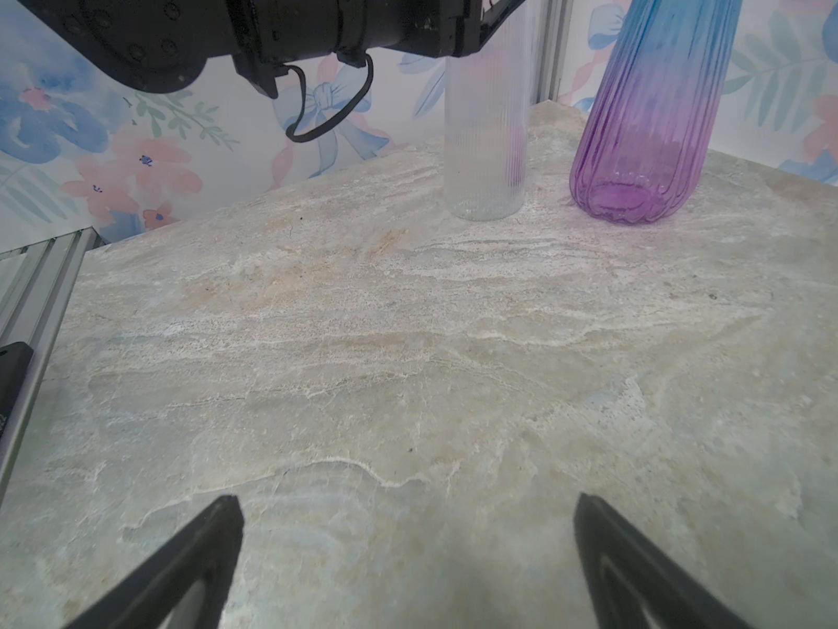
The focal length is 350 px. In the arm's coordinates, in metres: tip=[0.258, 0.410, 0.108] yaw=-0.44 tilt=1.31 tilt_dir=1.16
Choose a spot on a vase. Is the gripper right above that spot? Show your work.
Vase: at (645, 137)
Going straight down, the gripper lands at: (424, 601)
Error right in the picture ≈ 0.204 m
Error up in the picture ≈ 0.275 m
Picture right, in the arm's axes = (cos(yaw), sin(yaw)) = (cos(-0.44), sin(-0.44)) = (0.905, -0.426)
Picture up, in the arm's axes = (-sin(yaw), cos(yaw)) = (0.426, 0.905)
Move = error right * picture right + error up * picture up = 0.204 * (0.905, -0.426) + 0.275 * (0.426, 0.905) = (0.302, 0.162) m
New position = tip + move = (0.258, 0.410) + (0.302, 0.162) = (0.560, 0.572) m
Distance to move = sqrt(0.302^2 + 0.162^2) = 0.343 m
Lined up (within 0.02 m)? 0.343 >= 0.02, so no
